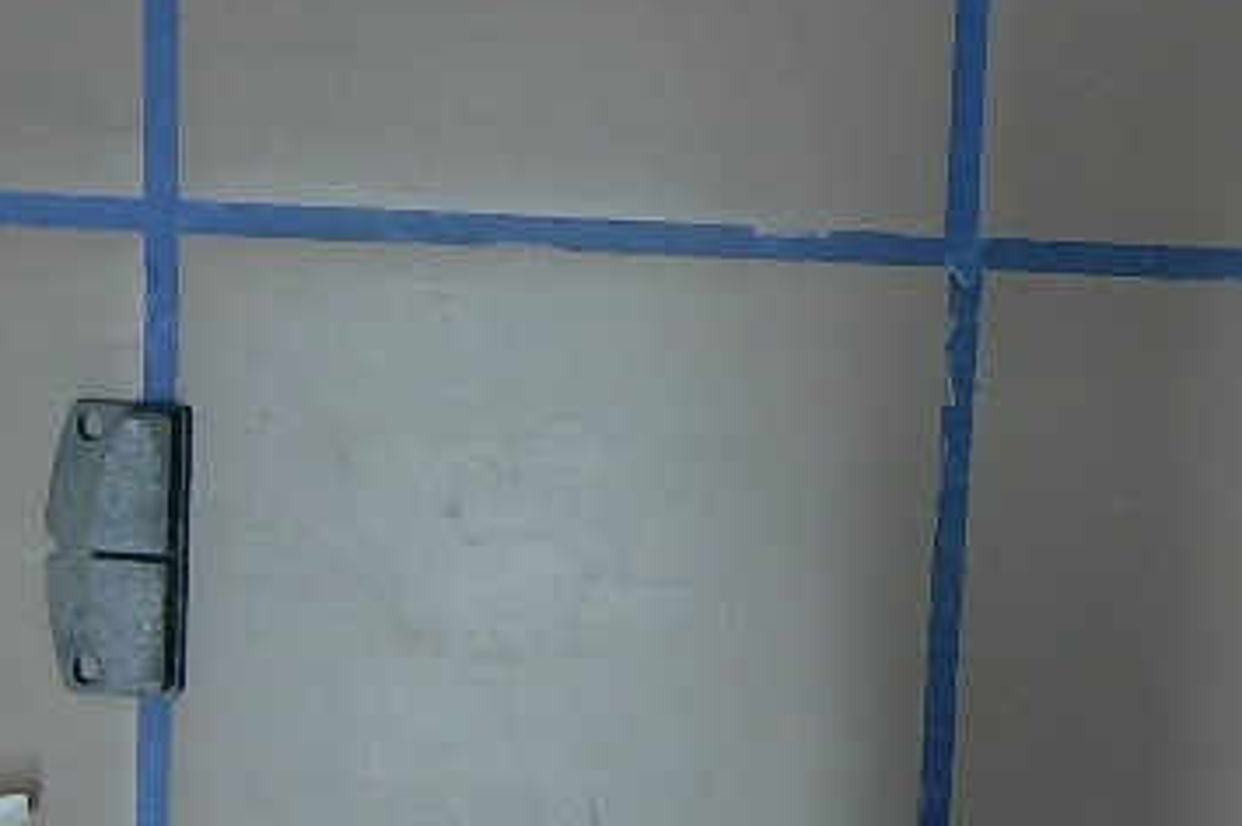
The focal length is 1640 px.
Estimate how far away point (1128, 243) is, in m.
0.498
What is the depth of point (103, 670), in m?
0.498
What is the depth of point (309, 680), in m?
0.510
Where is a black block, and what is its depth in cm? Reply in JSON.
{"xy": [124, 547], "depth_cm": 49.3}
